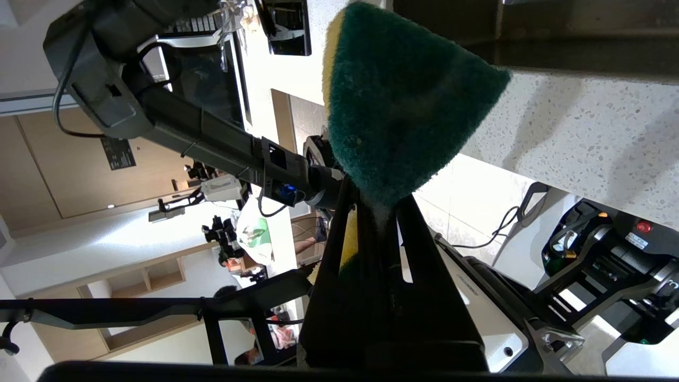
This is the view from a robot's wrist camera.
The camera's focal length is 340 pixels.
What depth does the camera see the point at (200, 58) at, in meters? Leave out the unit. 1.30
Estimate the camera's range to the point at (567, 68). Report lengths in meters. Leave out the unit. 0.30
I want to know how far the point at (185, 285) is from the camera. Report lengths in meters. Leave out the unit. 4.93
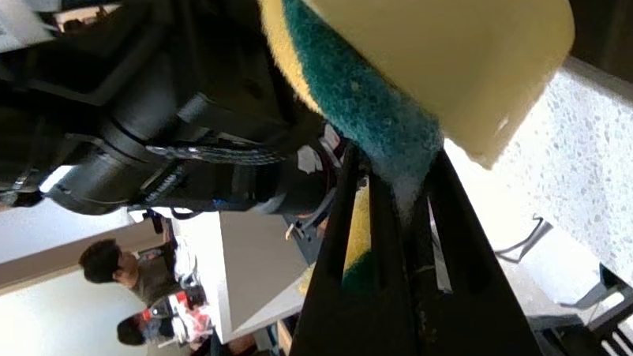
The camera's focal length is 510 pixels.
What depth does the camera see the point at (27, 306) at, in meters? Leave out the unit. 3.59
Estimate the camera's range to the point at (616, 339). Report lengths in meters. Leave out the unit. 0.87
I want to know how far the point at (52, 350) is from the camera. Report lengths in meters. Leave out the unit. 3.78
